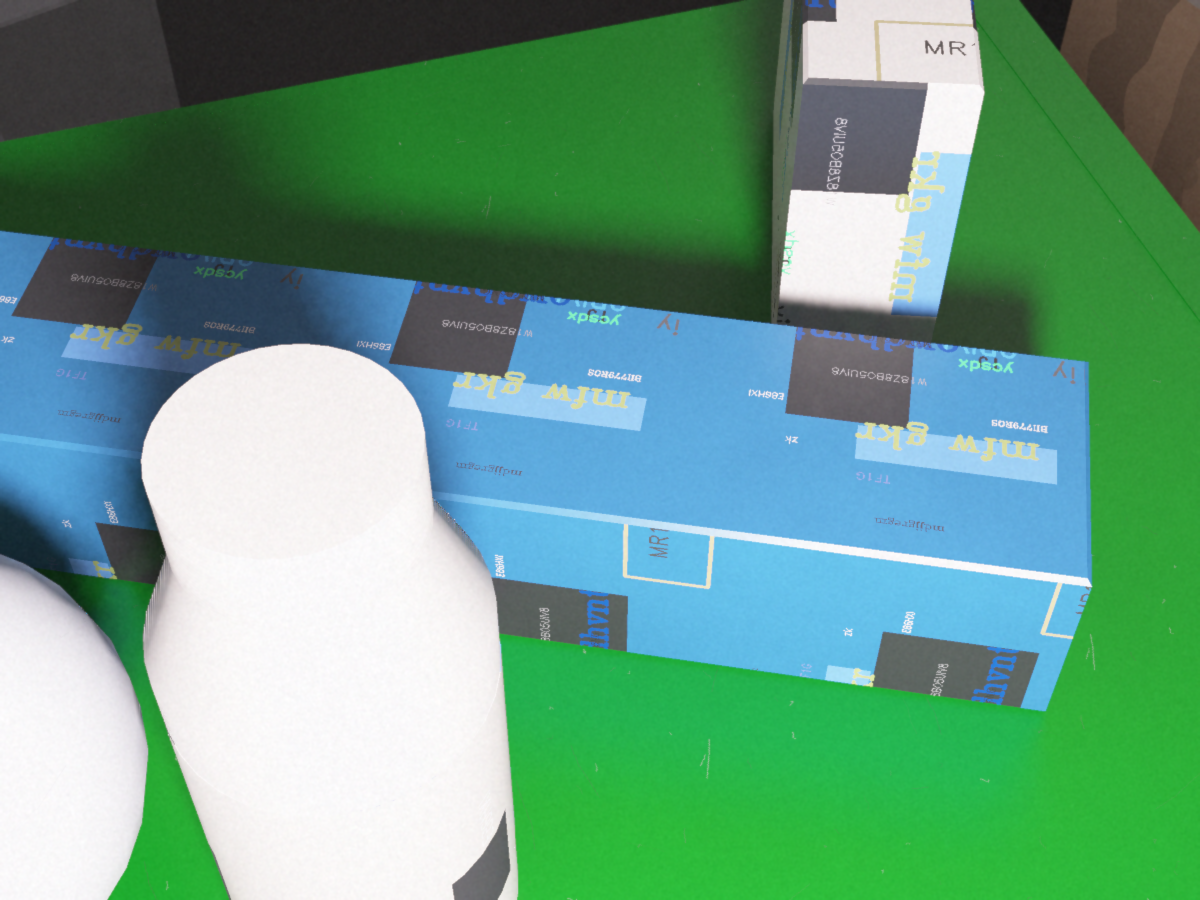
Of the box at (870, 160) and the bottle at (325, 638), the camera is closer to the bottle.
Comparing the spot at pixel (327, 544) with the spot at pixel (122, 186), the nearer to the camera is the spot at pixel (327, 544).
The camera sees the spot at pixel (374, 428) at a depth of 19cm.
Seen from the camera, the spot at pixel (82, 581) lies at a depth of 30cm.
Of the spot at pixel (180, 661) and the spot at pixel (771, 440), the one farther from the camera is the spot at pixel (771, 440).
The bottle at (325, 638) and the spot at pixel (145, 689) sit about 11cm from each other.
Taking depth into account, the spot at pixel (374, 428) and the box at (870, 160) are 13cm apart.
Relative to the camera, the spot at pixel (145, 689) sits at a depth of 29cm.
